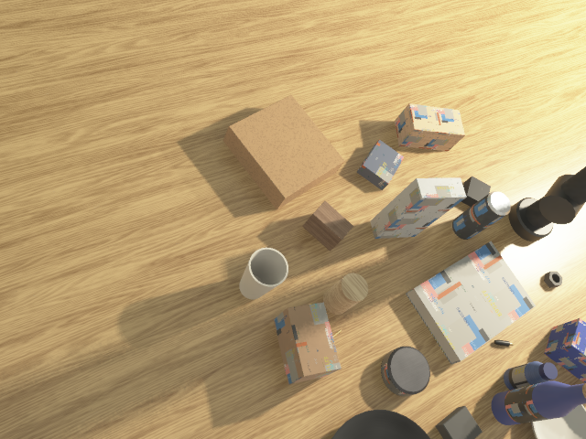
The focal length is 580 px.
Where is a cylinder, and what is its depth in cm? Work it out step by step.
Position in the image: (345, 294)
Endpoints: (338, 282), (353, 305)
Size in pixels = sqrt((353 - 338)^2 + (305 - 282)^2) = 27 px
Actual size ≈ 4.7 cm
Distance = focal length * actual size / size in pixels = 580 * 4.7 / 27 = 101.0 cm
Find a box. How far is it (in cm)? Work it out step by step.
Position in the image: (380, 165)
Endpoints: (367, 156), (394, 174)
Size in pixels = sqrt((394 - 367)^2 + (174 - 156)^2) = 32 px
Actual size ≈ 6.7 cm
Distance = focal length * actual size / size in pixels = 580 * 6.7 / 32 = 121.4 cm
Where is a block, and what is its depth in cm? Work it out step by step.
Position in the image: (328, 226)
Endpoints: (313, 213), (342, 238)
Size in pixels = sqrt((342 - 313)^2 + (238 - 213)^2) = 38 px
Actual size ≈ 7.1 cm
Distance = focal length * actual size / size in pixels = 580 * 7.1 / 38 = 108.4 cm
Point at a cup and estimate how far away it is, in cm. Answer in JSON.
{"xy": [265, 271], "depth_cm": 101.7}
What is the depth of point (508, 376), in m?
1.110
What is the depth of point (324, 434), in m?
0.968
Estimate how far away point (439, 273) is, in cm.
113.5
